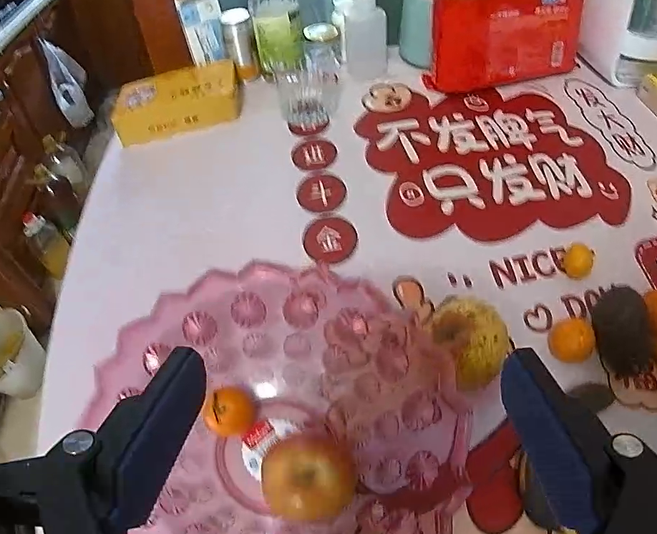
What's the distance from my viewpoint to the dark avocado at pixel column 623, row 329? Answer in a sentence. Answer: In this image, the depth of the dark avocado at pixel column 623, row 329 is roughly 12.1 inches.
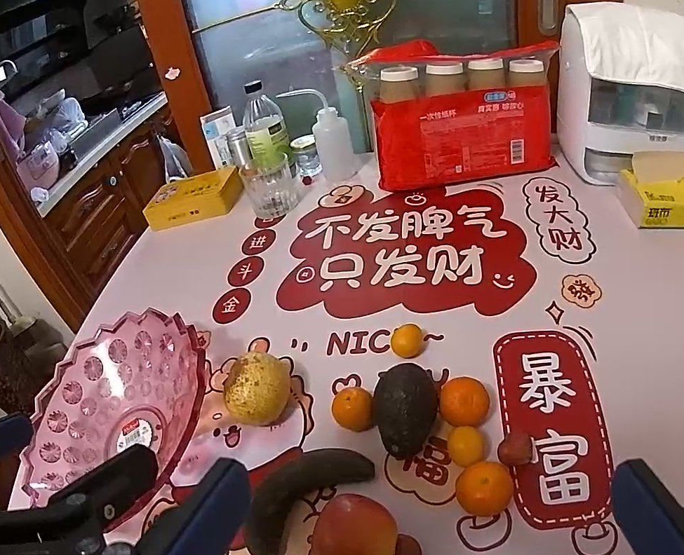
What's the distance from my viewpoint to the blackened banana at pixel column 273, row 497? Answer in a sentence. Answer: In this image, the depth of the blackened banana at pixel column 273, row 497 is roughly 12.6 inches.
